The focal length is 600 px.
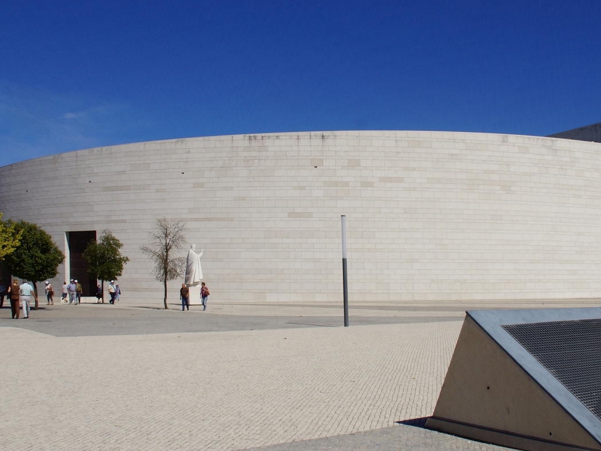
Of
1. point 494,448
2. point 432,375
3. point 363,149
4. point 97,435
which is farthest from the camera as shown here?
point 363,149

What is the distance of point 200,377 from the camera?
29.8ft

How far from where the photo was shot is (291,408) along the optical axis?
688cm

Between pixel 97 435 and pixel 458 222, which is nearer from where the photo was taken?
pixel 97 435

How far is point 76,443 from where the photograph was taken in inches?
223

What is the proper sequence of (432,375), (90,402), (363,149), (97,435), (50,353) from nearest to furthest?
(97,435) < (90,402) < (432,375) < (50,353) < (363,149)

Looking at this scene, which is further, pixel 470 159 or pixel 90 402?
pixel 470 159

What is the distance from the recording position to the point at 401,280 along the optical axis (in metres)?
36.2

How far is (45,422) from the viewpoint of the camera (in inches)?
257

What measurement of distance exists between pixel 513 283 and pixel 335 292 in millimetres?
11583

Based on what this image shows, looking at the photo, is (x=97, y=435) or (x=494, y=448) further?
(x=97, y=435)

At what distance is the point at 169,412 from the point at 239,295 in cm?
3028

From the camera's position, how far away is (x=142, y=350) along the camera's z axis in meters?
12.6

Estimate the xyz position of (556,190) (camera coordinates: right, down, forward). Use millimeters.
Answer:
(17008, -2362, 38725)

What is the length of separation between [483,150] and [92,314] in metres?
25.1

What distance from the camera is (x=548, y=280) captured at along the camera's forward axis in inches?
1495

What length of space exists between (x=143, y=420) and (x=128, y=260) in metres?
32.3

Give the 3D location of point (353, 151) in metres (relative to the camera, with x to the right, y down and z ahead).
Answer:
(3.29, -4.59, 36.95)

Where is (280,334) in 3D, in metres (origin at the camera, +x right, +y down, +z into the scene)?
(-0.49, 2.82, 15.60)

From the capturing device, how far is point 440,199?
36976 mm

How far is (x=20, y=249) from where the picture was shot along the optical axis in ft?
101

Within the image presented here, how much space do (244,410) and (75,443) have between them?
1.83 metres

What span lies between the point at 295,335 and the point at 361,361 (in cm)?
495
